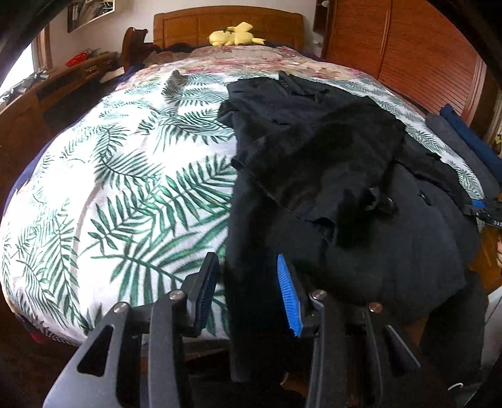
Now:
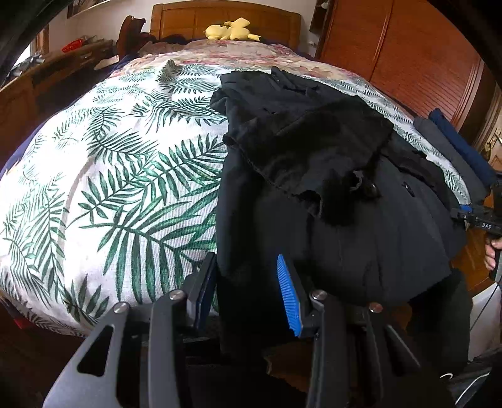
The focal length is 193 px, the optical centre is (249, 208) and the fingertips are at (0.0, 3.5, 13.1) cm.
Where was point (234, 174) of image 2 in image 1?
[244, 201]
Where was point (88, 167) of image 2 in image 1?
[95, 193]
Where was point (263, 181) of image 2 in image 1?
[275, 205]
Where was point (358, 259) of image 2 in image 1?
[373, 282]
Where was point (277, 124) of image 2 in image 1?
[287, 142]
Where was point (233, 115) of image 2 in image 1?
[241, 132]
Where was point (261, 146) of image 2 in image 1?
[272, 167]
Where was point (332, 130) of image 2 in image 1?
[345, 142]
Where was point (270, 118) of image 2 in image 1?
[280, 135]
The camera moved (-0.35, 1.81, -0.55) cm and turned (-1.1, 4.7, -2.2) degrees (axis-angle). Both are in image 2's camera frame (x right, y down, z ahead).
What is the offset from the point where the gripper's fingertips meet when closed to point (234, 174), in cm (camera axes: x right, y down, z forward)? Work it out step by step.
In image 1: (244, 201)
Lens distortion: small
Corrected for the turn = (244, 201) rotated by (1.1, -4.7, 2.2) degrees = (228, 197)
Disparity in y = 197 - 174 = 23 px
Pixels from centre = 197 - 208 = -11 px
Depth = (focal length * move down - pixels from centre * move ahead) / disparity = (193 * 1.81 - (-11) * (-0.55)) / 23 = (349.33 - 6.05) / 23 = 343.28 / 23 = 14.9 cm
Right of the camera = (x - centre x) * depth / focal length = (234 - 249) * 14.9 / 193 = -1.2 cm
Down from the camera = (y - centre y) * depth / focal length = (174 - 208) * 14.9 / 193 = -2.6 cm
Offset = (right, down, depth) - fingertips = (-1.2, -2.6, 14.9) - (0.0, 3.5, 13.1) = (-1.2, -6.1, 1.8) cm
Between the fingers? no
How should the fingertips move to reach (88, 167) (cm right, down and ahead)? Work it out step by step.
In image 1: (95, 193)
Lens distortion: too large to triangulate
Depth by eye: about 15.2 cm
Right of the camera: about -17.5 cm
Down from the camera: about -4.5 cm
Offset = (right, down, depth) - fingertips = (-17.5, -4.5, 15.2) - (0.0, 3.5, 13.1) = (-17.5, -8.0, 2.1) cm
Between the fingers? no
